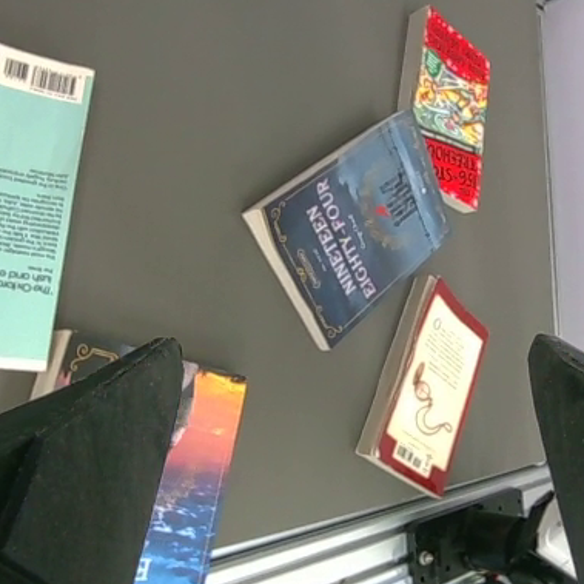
1. Sideways adjustment for the blue book seen at 358,228? Reply in plain English.
Seen from the wrist camera, the blue book seen at 358,228 is offset from the fingertips by 0.4 centimetres right.
2. I need the approach-axis distance from the fingertips to the blue book seen at 358,228. Reply in plain English.
The gripper's remaining advance to be level with the blue book seen at 358,228 is 31.5 centimetres.
